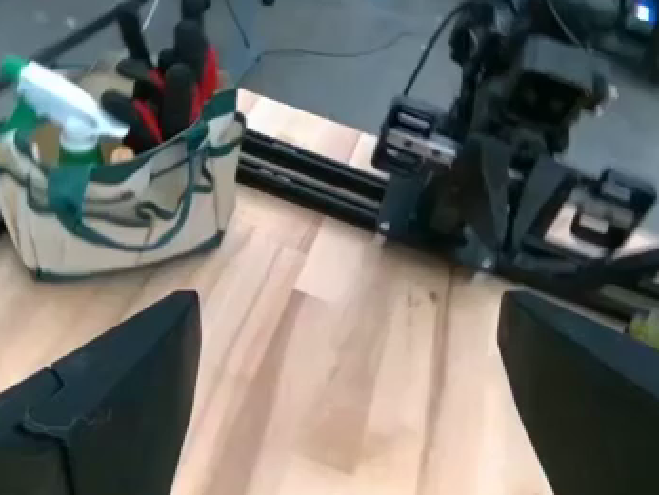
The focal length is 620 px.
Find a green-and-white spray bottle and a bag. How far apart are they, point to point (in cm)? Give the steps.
Green-and-white spray bottle: at (56, 98), depth ~ 42.9 cm
Bag: at (98, 217), depth ~ 43.5 cm
Difference in the image plane ~ 8.8 cm
Depth difference = 43.5 - 42.9 = 0.6 cm
Straight-line distance = sqrt(difference in the image plane**2 + depth difference**2) = sqrt(8.8**2 + 0.6**2) = 8.8 cm
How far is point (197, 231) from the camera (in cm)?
53.3
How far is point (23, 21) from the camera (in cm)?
255.6
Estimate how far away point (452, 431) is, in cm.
48.3
